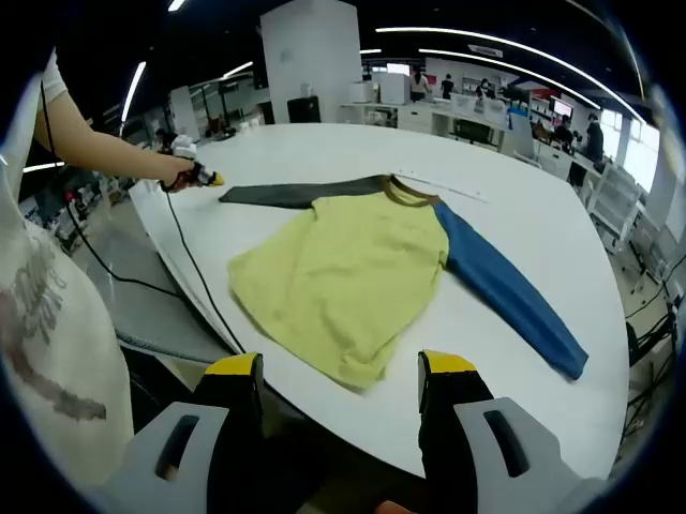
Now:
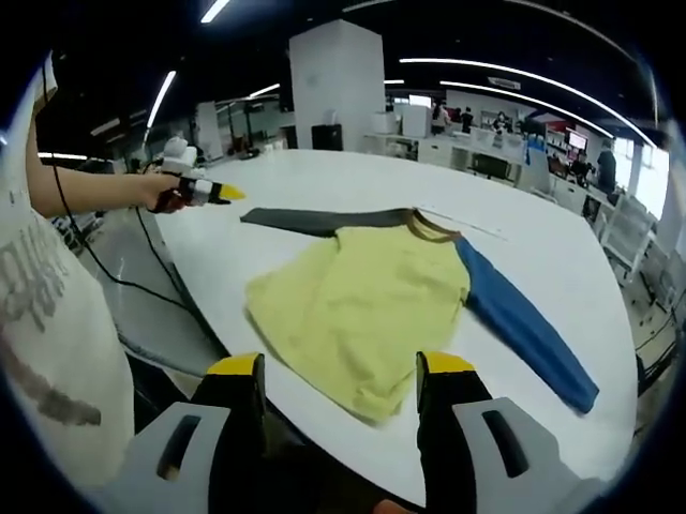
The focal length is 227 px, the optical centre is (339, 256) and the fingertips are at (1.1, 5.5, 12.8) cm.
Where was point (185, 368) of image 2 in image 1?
[176, 353]
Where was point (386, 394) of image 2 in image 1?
[369, 360]
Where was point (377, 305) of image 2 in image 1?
[356, 272]
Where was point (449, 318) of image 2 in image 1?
[429, 280]
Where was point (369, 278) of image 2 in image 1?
[347, 247]
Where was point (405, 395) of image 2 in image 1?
[388, 360]
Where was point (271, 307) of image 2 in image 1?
[254, 284]
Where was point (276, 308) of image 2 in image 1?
[258, 284]
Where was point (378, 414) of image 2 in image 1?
[364, 381]
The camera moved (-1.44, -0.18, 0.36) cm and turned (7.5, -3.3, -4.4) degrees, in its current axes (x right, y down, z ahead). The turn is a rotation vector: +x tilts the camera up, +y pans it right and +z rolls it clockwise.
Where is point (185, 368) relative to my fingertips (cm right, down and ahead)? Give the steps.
Match in image 1: (176, 353)
Lens distortion: too large to triangulate
Depth ~ 16.3 cm
Right of the camera ~ -15.0 cm
Down from the camera ~ 11.0 cm
Offset = (right, down, depth) - fingertips = (-15.0, 11.0, 16.3) - (1.1, 5.5, 12.8) = (-16.1, 5.5, 3.5) cm
If I closed now, would that point be between the fingertips? no
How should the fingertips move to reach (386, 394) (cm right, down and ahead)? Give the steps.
Match in image 1: (369, 360)
Lens distortion: too large to triangulate
Depth ~ 20.7 cm
Right of the camera ~ 5.0 cm
Down from the camera ~ 14.8 cm
Offset = (right, down, depth) - fingertips = (5.0, 14.8, 20.7) - (1.1, 5.5, 12.8) = (3.9, 9.3, 7.9) cm
If I closed now, would that point be between the fingertips? no
